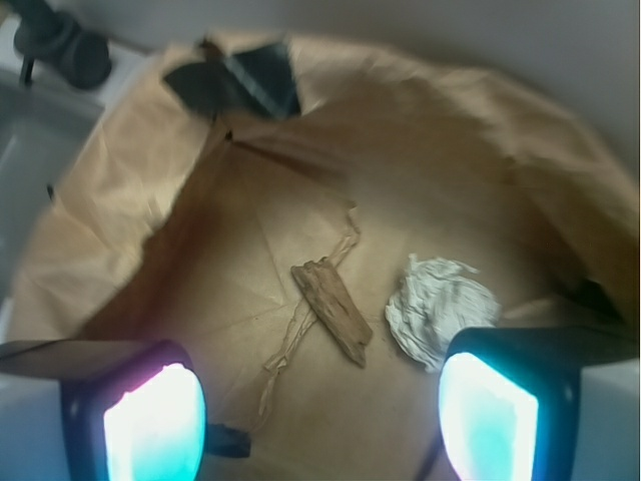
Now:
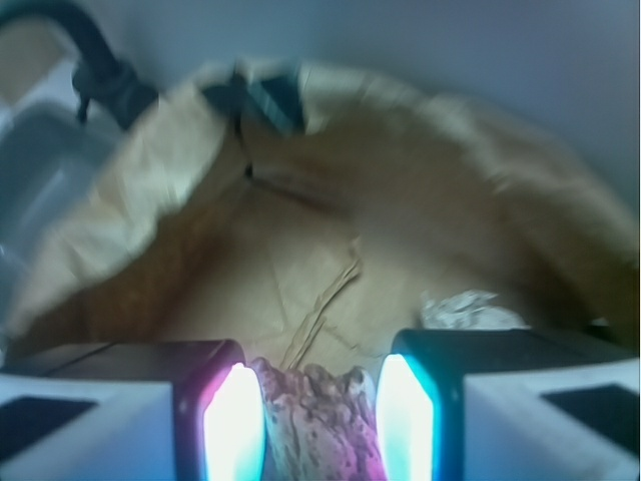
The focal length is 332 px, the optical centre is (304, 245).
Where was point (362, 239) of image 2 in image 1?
[358, 207]
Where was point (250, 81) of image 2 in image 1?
[228, 54]
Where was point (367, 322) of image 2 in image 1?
[367, 288]
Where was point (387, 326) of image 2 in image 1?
[387, 290]
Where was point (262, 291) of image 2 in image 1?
[258, 265]
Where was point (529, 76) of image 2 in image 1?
[558, 36]
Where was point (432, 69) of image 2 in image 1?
[444, 18]
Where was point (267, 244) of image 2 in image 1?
[258, 214]
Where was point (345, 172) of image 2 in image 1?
[338, 132]
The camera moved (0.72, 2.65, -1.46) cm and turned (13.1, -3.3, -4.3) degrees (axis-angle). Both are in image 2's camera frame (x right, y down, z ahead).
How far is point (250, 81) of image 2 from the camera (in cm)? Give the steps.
Same point in image 1: (228, 54)
Lens distortion: small
Without the rotation = (228, 54) rotated by (-13.1, 3.3, 4.3) degrees = (264, 142)
Parallax in y = 142 − 81 = 61 px
Pixels from centre = 142 − 245 = -103 px
Depth = (focal length × move down − pixels from centre × move ahead) ÷ parallax = (332 × 2.65 − (-103) × (-1.46)) ÷ 61 = (879.8 − 150.38) ÷ 61 = 729.42 ÷ 61 = 12.0 cm
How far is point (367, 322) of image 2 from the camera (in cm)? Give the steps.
Same point in image 1: (367, 288)
Lens distortion: small
Without the rotation = (367, 288) rotated by (-13.1, 3.3, 4.3) degrees = (385, 376)
Parallax in y = 376 − 322 = 54 px
Pixels from centre = 376 − 245 = 131 px
Depth = (focal length × move down − pixels from centre × move ahead) ÷ parallax = (332 × 2.65 − 131 × (-1.46)) ÷ 54 = (879.8 − (-191.26)) ÷ 54 = 1071.06 ÷ 54 = 19.8 cm
